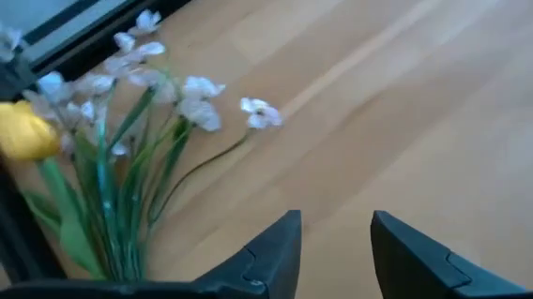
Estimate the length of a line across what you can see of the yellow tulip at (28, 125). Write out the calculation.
Actual span: about 4.5 cm
Endpoints: (27, 101), (31, 161)
Span in pixels = sqrt((31 - 27)^2 + (161 - 101)^2) = 60 px
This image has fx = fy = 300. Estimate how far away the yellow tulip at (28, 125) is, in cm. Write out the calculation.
Depth = focal length * actual span / span in pixels = 300 * 4.5 / 60 = 22.5 cm
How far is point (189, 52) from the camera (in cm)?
26.8
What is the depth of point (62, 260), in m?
0.223
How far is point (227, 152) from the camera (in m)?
0.243
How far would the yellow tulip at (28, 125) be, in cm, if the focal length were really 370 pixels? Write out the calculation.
Depth = focal length * actual span / span in pixels = 370 * 4.5 / 60 = 27.8 cm
